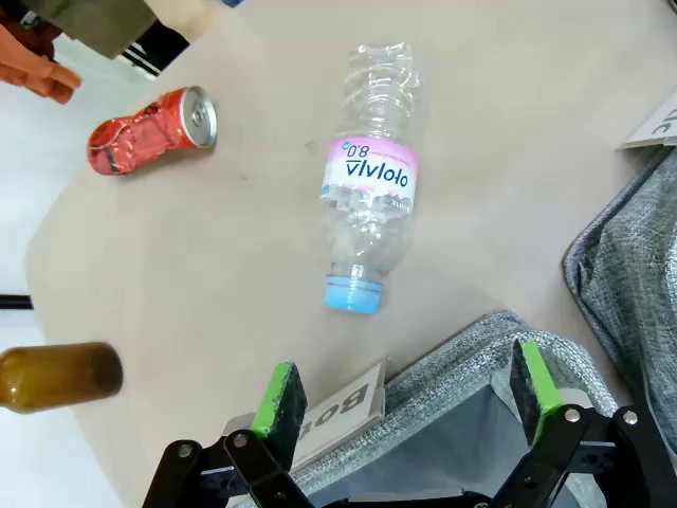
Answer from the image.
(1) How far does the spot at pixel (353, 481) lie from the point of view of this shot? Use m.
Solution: That's 0.231 meters.
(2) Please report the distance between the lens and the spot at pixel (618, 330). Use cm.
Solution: Approximately 17.9 centimeters.
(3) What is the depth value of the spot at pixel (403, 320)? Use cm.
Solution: Its depth is about 24.4 centimeters.
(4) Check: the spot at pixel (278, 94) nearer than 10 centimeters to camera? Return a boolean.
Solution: False
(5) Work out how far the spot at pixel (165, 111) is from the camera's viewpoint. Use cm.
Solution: About 25.6 centimeters from the camera.
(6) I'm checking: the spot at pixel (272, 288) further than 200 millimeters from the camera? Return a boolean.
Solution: True
